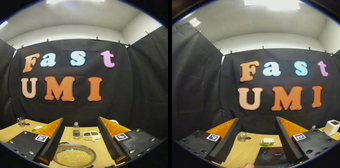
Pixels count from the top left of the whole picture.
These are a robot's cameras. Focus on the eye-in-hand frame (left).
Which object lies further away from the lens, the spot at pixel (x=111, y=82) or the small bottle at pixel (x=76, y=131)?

spot at pixel (x=111, y=82)

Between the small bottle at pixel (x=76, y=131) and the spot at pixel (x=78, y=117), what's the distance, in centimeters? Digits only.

32.4

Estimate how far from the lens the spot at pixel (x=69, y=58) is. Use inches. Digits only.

33.8

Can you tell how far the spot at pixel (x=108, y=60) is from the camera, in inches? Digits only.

35.4

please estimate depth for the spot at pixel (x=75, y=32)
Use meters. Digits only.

1.105

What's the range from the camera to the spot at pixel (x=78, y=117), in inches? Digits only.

31.0

